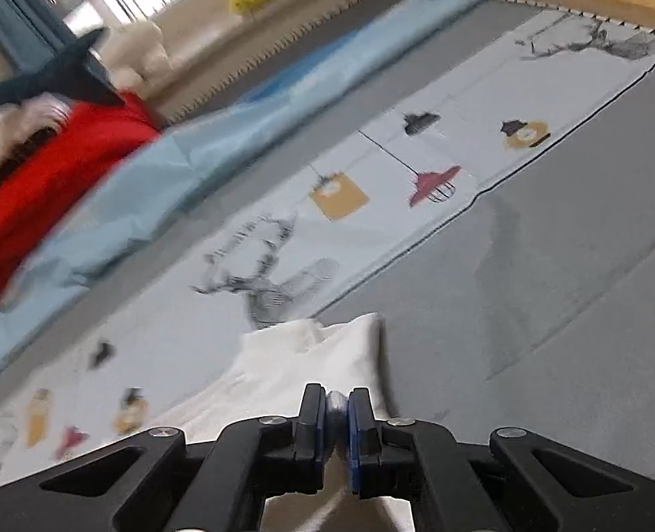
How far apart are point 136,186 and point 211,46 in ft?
2.144

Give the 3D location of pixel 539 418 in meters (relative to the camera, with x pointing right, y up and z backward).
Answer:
(0.156, -0.112, -0.334)

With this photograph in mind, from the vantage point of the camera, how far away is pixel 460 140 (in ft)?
2.059

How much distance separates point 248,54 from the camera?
139.7 cm

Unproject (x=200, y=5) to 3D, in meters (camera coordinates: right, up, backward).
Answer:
(-0.542, 1.109, -1.874)

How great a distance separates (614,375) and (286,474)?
0.320m

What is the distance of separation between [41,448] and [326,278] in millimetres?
531

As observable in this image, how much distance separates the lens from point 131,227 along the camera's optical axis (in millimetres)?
947

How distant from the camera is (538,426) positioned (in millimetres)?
329

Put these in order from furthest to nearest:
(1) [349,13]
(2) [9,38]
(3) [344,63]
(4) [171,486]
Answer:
(2) [9,38], (1) [349,13], (3) [344,63], (4) [171,486]

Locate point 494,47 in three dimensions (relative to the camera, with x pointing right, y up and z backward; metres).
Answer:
(0.281, 0.373, -0.762)

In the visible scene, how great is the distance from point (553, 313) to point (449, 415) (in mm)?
122

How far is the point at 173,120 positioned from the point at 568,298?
1285mm

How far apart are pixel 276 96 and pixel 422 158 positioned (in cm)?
50.9

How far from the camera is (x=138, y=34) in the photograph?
1.368 meters

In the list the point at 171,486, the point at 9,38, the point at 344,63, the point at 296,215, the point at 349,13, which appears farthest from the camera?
the point at 9,38

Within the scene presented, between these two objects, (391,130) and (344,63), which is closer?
(391,130)

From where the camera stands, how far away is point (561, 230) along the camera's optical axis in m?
0.440

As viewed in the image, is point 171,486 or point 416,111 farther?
point 416,111

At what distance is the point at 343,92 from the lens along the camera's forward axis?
92.1 cm

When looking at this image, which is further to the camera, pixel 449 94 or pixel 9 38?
pixel 9 38

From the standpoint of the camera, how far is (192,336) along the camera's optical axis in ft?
2.108

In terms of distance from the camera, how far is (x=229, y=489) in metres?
0.070
